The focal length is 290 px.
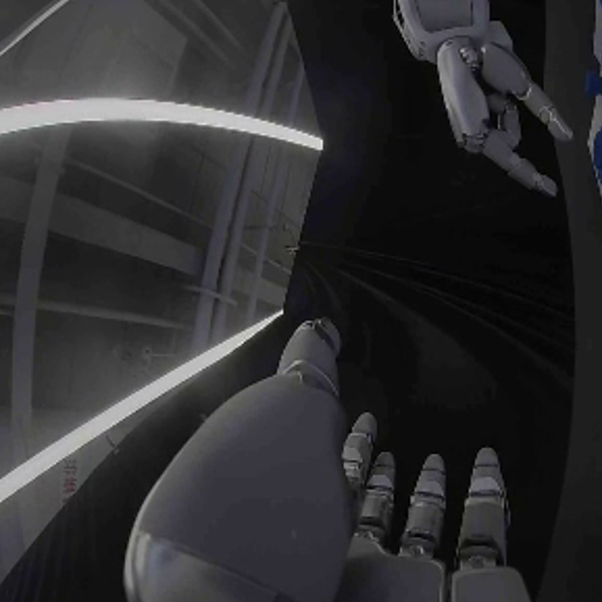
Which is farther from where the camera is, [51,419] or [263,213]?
[263,213]

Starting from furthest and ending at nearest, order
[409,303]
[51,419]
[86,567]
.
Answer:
[51,419], [409,303], [86,567]

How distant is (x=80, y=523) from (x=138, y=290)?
1922mm

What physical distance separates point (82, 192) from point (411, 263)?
2151 mm

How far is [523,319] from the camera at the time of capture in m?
0.754

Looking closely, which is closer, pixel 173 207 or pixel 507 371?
pixel 507 371

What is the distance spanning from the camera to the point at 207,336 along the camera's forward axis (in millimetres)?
2566

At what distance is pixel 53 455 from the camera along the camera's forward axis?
0.918 metres

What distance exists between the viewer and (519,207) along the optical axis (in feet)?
2.810

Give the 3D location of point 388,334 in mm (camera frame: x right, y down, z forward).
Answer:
(284, 82, 907)

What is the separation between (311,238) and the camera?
148.3 centimetres

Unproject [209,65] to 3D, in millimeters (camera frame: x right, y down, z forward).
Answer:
(-857, -1860, 2421)

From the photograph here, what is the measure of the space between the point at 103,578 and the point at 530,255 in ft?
4.873

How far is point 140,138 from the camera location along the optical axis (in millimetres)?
2035

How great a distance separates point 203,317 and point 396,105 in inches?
80.96

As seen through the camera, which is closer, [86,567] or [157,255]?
[86,567]

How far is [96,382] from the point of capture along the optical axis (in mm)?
1976

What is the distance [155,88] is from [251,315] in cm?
201.4

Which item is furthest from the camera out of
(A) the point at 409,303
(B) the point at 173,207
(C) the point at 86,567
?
(B) the point at 173,207

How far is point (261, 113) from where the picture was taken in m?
2.871

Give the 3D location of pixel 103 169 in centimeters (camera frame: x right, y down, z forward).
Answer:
(-146.1, -84.9, 180.8)

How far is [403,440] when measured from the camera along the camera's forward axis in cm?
66.6

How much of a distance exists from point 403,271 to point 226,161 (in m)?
2.411
